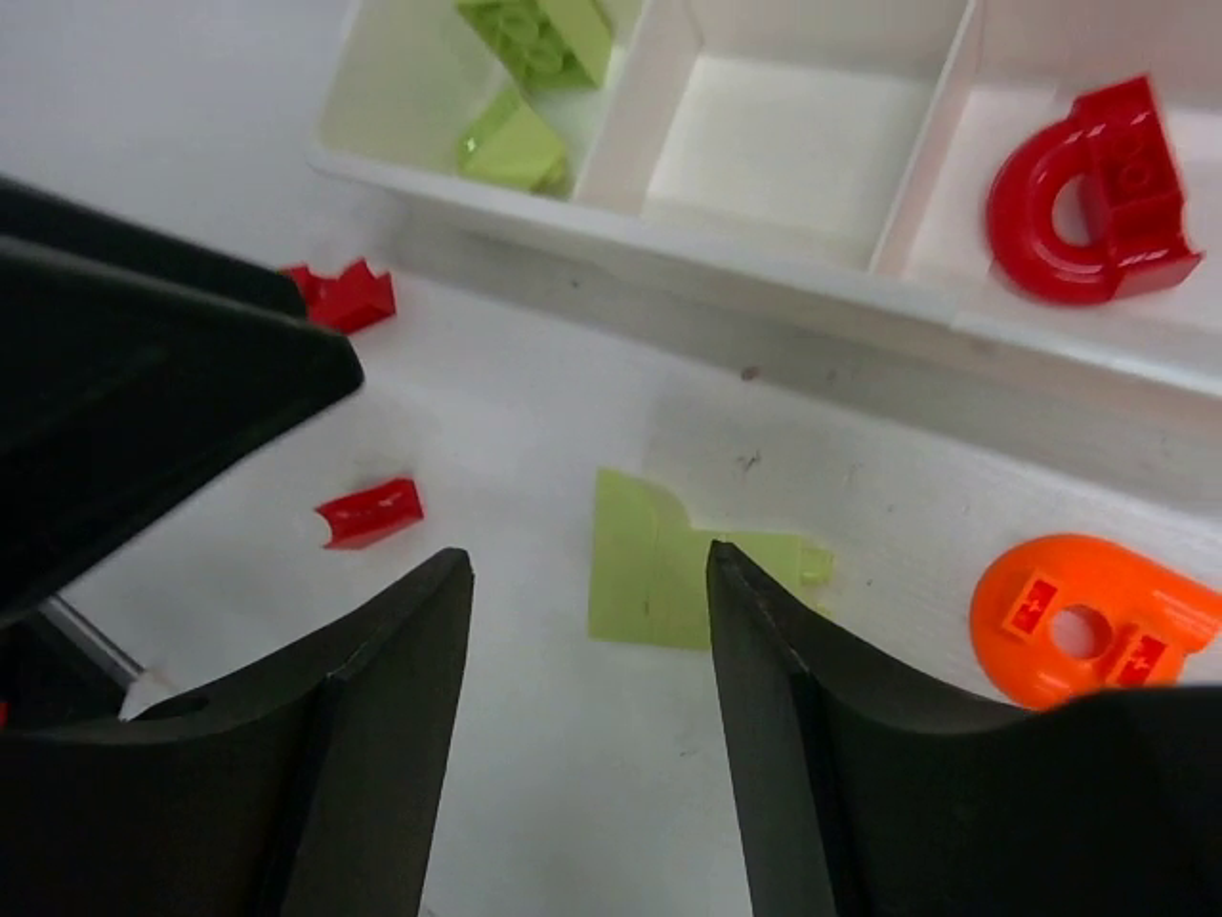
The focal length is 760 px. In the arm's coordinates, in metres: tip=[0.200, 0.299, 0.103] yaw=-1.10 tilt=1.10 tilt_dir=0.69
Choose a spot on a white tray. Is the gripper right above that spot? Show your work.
White tray: at (787, 161)
Where the gripper would land: (712, 575)
Offset right in the image ≈ 0.031 m
Offset up in the image ≈ 0.123 m
Image right, in the arm's axes = (cos(yaw), sin(yaw)) = (cos(-1.10), sin(-1.10)) = (0.454, -0.891)
Image up, in the arm's axes = (-sin(yaw), cos(yaw)) = (0.891, 0.454)
Move = offset right × image right + offset up × image up = 0.031 × (0.454, -0.891) + 0.123 × (0.891, 0.454) = (0.124, 0.028) m
New position = tip + move = (0.200, 0.299) + (0.124, 0.028) = (0.324, 0.327) m
Distance to move = √(0.124² + 0.028²) = 0.127 m
Lined up (within 0.02 m)? 0.127 ≥ 0.02, so no
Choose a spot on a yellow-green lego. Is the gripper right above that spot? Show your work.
Yellow-green lego: at (554, 42)
Where the gripper would land: (712, 575)
Offset right in the image ≈ -0.037 m
Offset up in the image ≈ 0.170 m
Image right, in the arm's axes = (cos(yaw), sin(yaw)) = (cos(-1.10), sin(-1.10)) = (0.454, -0.891)
Image up, in the arm's axes = (-sin(yaw), cos(yaw)) = (0.891, 0.454)
Move = offset right × image right + offset up × image up = -0.037 × (0.454, -0.891) + 0.170 × (0.891, 0.454) = (0.135, 0.110) m
New position = tip + move = (0.200, 0.299) + (0.135, 0.110) = (0.335, 0.409) m
Distance to move = √(0.135² + 0.110²) = 0.174 m
Lined up (within 0.02 m)? 0.174 ≥ 0.02, so no
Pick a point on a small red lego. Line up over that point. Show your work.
Small red lego: at (363, 516)
Where the gripper would land: (712, 575)
Offset right in the image ≈ -0.124 m
Offset up in the image ≈ 0.024 m
Image right, in the arm's axes = (cos(yaw), sin(yaw)) = (cos(-1.10), sin(-1.10)) = (0.454, -0.891)
Image up, in the arm's axes = (-sin(yaw), cos(yaw)) = (0.891, 0.454)
Move = offset right × image right + offset up × image up = -0.124 × (0.454, -0.891) + 0.024 × (0.891, 0.454) = (-0.035, 0.121) m
New position = tip + move = (0.200, 0.299) + (-0.035, 0.121) = (0.165, 0.420) m
Distance to move = √((-0.035)² + 0.121²) = 0.126 m
Lined up before the move (within 0.02 m)? 0.126 ≥ 0.02, so no
